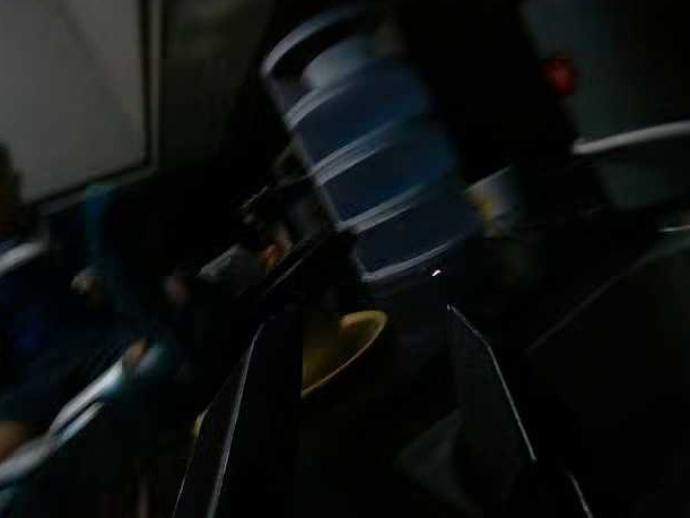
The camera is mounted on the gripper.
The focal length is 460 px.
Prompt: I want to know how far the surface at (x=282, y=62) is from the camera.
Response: approx. 27.7 inches

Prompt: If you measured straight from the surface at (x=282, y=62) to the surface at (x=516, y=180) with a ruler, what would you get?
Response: approx. 15.6 inches

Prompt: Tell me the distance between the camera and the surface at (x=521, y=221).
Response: approx. 26.4 inches

